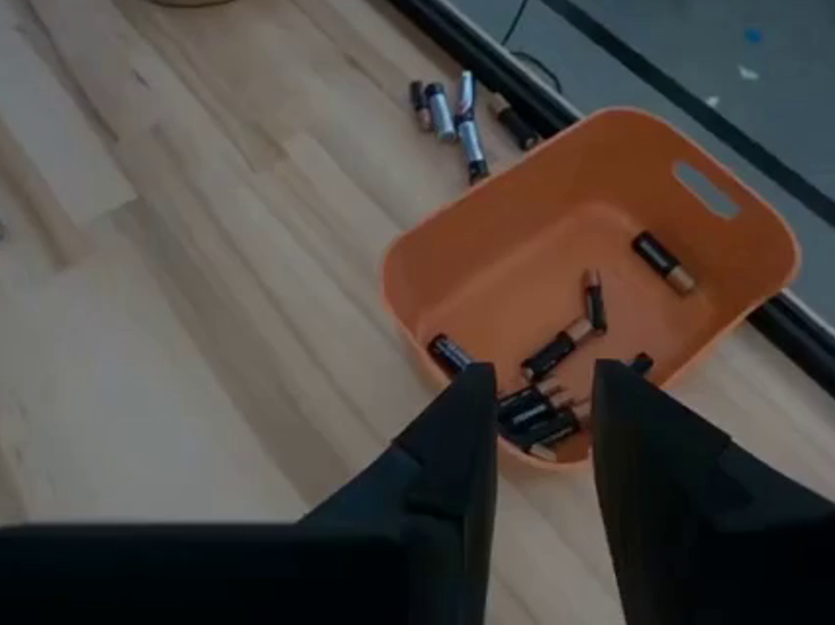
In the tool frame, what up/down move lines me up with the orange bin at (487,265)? Down by 8.0cm.
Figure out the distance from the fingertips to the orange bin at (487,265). Approximately 29.3cm.
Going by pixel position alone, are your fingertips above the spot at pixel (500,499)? Yes.
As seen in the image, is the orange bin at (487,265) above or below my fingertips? Above.
